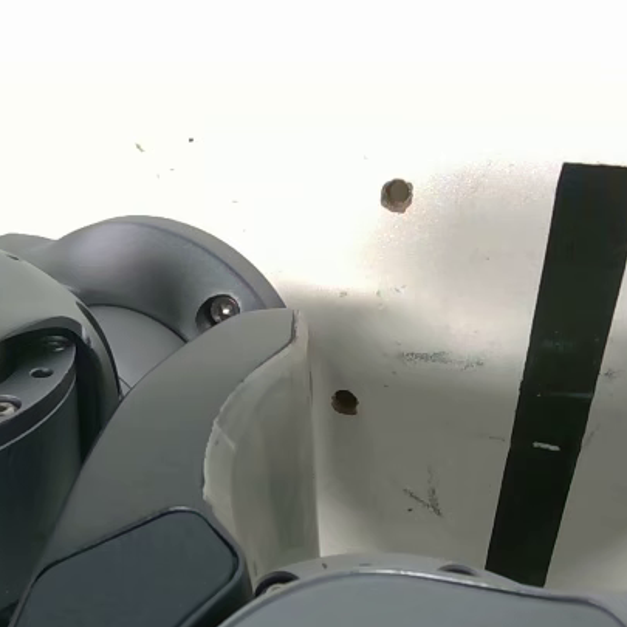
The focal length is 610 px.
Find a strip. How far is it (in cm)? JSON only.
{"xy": [567, 372], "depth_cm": 17.1}
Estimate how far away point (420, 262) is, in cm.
17.0
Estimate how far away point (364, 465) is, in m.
0.204
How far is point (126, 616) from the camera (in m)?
0.064
